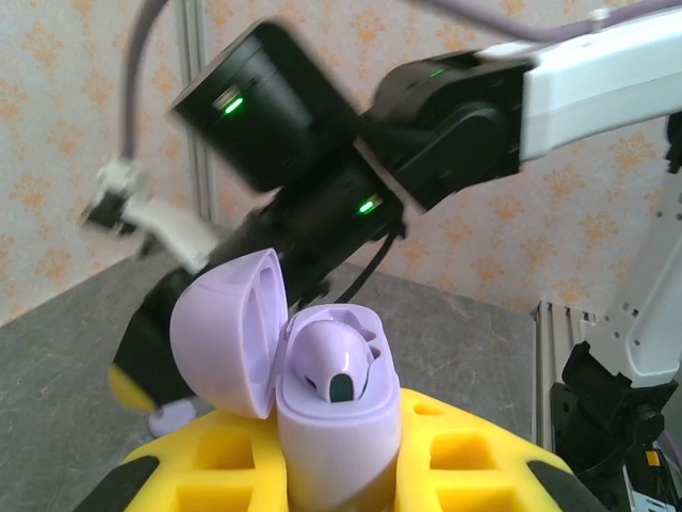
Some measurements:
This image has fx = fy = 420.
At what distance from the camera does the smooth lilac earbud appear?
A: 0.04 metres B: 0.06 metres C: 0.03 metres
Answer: B: 0.06 metres
